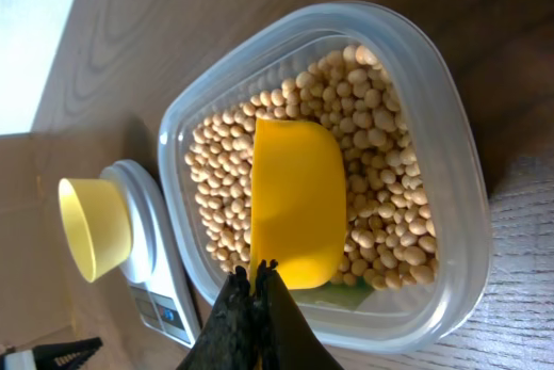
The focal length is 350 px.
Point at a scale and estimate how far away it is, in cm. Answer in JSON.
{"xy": [152, 264], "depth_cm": 37.9}
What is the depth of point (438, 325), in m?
0.093
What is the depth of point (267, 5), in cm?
21.7
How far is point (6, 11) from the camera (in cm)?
50.5
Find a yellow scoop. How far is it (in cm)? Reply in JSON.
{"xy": [299, 177], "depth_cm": 10.8}
